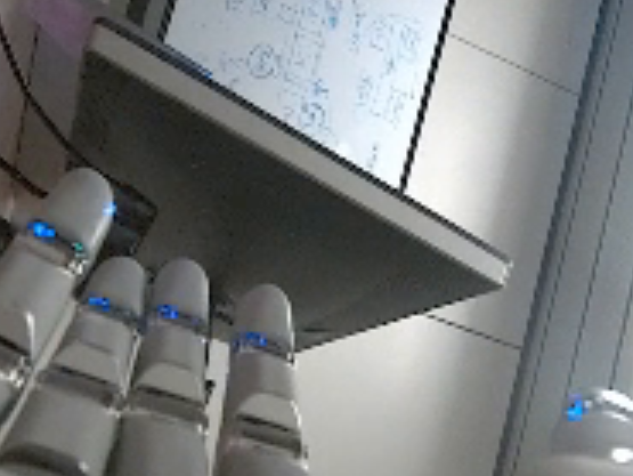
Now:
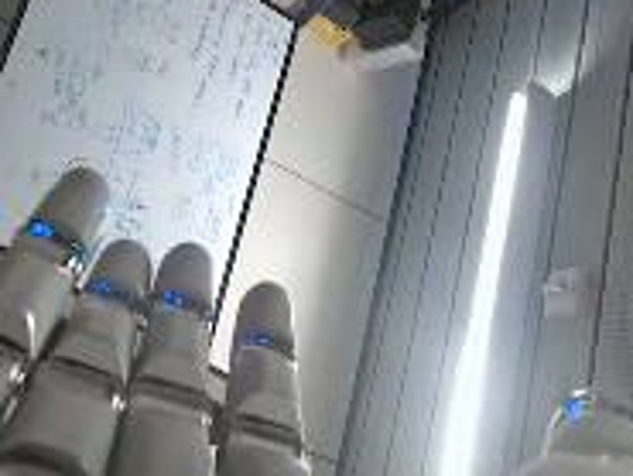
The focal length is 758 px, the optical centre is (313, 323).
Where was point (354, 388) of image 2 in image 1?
[540, 273]
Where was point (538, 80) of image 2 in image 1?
out of view
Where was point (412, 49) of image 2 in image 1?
out of view
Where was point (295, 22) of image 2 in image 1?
out of view
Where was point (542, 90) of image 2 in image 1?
out of view
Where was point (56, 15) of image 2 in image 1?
out of view
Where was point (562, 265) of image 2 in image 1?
out of view
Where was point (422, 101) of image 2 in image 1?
out of view
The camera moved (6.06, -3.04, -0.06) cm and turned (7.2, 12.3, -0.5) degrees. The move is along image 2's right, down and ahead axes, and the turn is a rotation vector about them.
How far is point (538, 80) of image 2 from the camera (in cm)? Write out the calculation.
Match in image 1: out of view, so can't triangulate
Depth ≈ 238.7 cm
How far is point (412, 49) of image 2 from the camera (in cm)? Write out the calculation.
Match in image 1: out of view, so can't triangulate
Depth ≈ 274.6 cm
